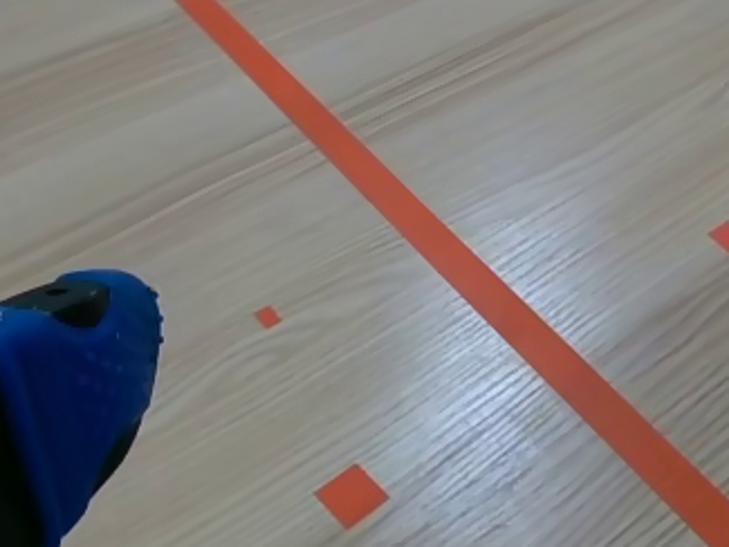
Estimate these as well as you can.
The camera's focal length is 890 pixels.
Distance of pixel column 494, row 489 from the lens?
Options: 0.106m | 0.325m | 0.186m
0.325m

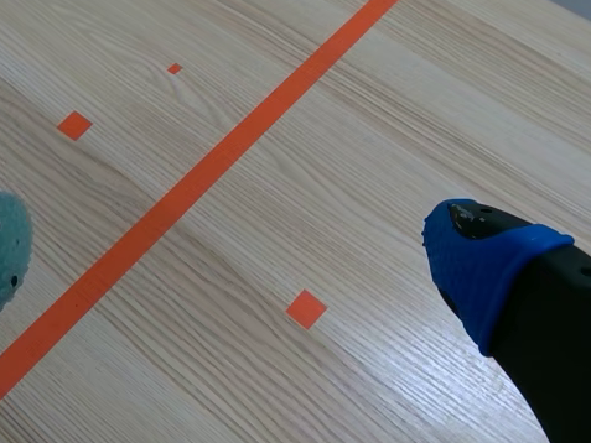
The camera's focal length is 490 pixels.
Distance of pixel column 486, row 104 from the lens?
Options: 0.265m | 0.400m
0.400m

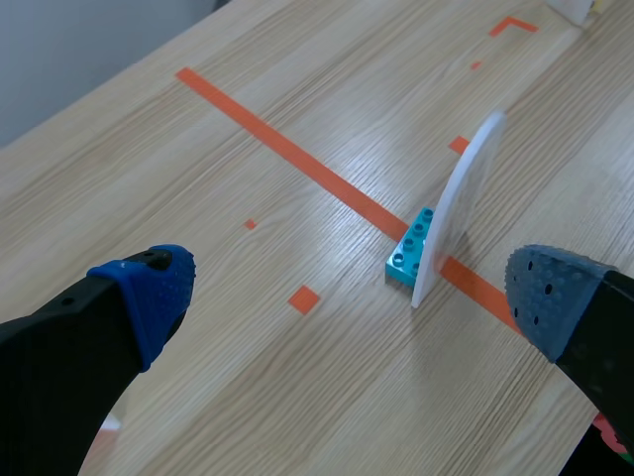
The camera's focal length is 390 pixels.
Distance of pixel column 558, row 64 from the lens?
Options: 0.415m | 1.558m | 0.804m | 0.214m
0.415m

